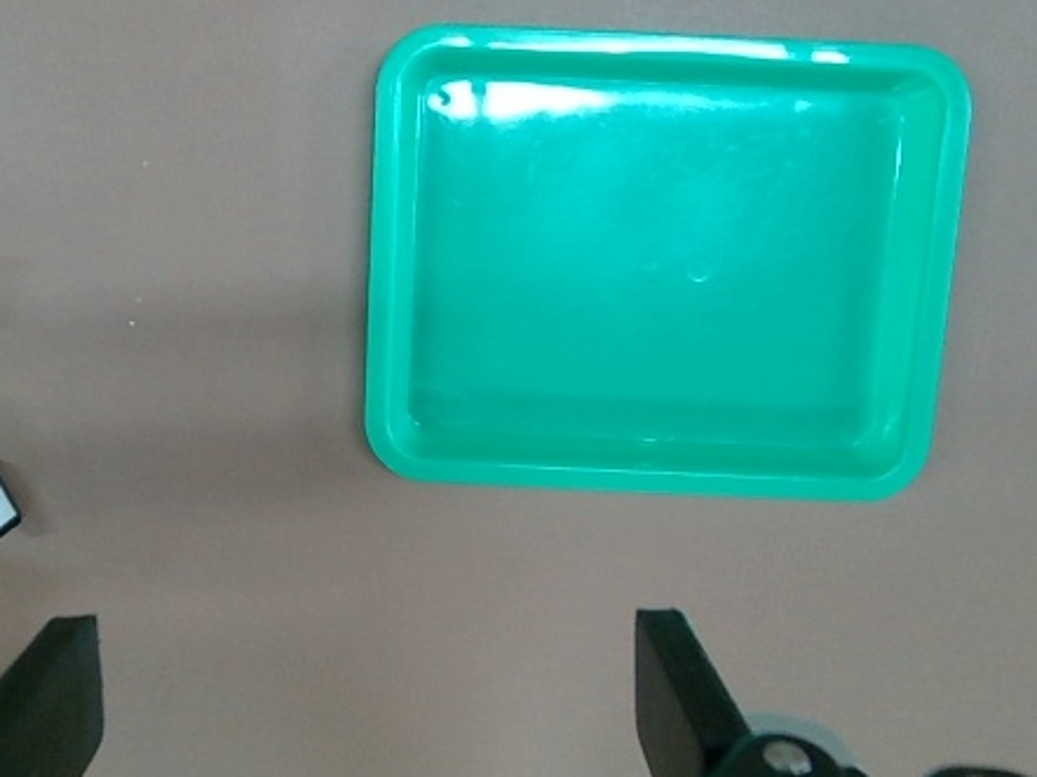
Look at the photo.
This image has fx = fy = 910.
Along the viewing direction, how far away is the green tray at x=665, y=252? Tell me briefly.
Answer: 0.541 metres from the camera.
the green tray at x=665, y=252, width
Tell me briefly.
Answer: 0.332 metres
